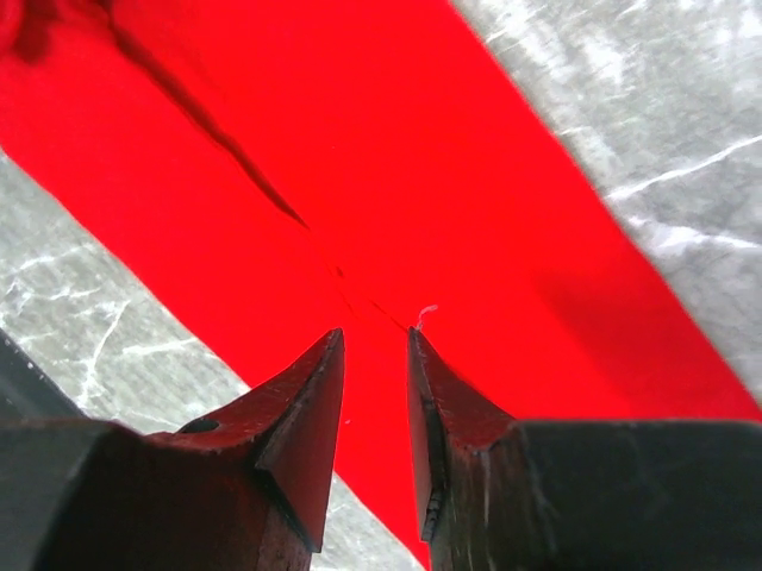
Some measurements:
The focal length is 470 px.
gripper pushed 50 mm where it points... still short of the red cloth at column 303, row 167?
Answer:
yep
does the tool need to go right to center on the red cloth at column 303, row 167
Answer:
nope
